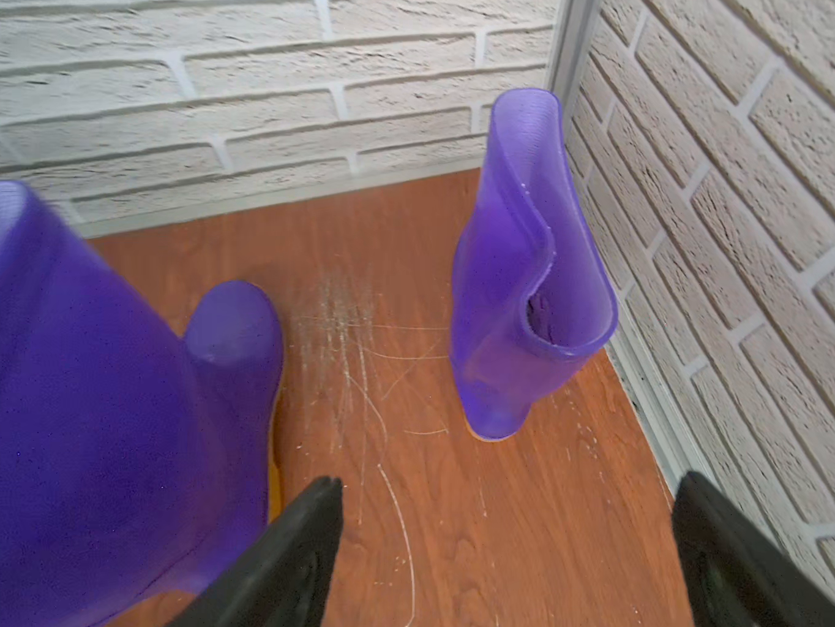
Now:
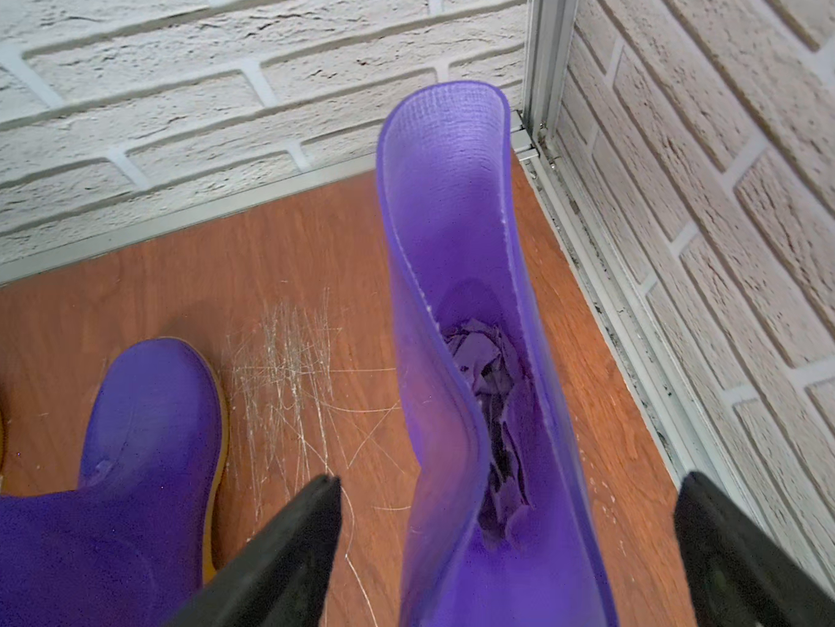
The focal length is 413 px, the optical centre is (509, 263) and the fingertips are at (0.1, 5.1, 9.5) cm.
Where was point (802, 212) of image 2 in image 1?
[732, 210]
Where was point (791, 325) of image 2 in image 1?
[728, 295]
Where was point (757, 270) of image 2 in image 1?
[706, 258]
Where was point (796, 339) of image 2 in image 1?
[731, 305]
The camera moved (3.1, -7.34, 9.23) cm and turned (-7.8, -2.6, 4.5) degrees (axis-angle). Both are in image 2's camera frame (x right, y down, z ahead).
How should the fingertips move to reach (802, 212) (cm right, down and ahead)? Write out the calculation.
In image 1: (732, 210)
Lens distortion: small
Corrected for the turn = (732, 210) rotated by (7.8, 2.6, -4.5) degrees = (757, 130)
Parallax in y = 130 - 212 = -82 px
Pixels from centre = 130 - 263 = -133 px
Depth = (focal length * move down - pixels from centre * move ahead) / parallax = (413 * (-7.34) - (-133) * 9.23) / (-82) = (-3031.42 - (-1227.59)) / (-82) = -1803.83 / (-82) = 22.0 cm
Right of the camera: about 15.7 cm
Down from the camera: about -2.5 cm
From the fingertips = (right, down, depth) - fingertips = (15.7, -2.5, 22.0) - (0.1, 5.1, 9.5) = (15.6, -7.6, 12.5) cm
Between the fingers? no
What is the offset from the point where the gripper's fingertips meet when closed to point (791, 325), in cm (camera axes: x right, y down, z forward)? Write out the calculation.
In image 1: (728, 295)
Lens distortion: small
Corrected for the turn = (728, 295) rotated by (7.8, 2.6, -4.5) degrees = (753, 220)
Parallax in y = 220 - 325 = -105 px
Pixels from centre = 220 - 263 = -43 px
Depth = (focal length * move down - pixels from centre * move ahead) / parallax = (413 * (-7.34) - (-43) * 9.23) / (-105) = (-3031.42 - (-396.89)) / (-105) = -2634.53 / (-105) = 25.1 cm
Right of the camera: about 17.2 cm
Down from the camera: about 3.5 cm
From the fingertips = (right, down, depth) - fingertips = (17.2, 3.5, 25.1) - (0.1, 5.1, 9.5) = (17.1, -1.6, 15.6) cm
Between the fingers? no
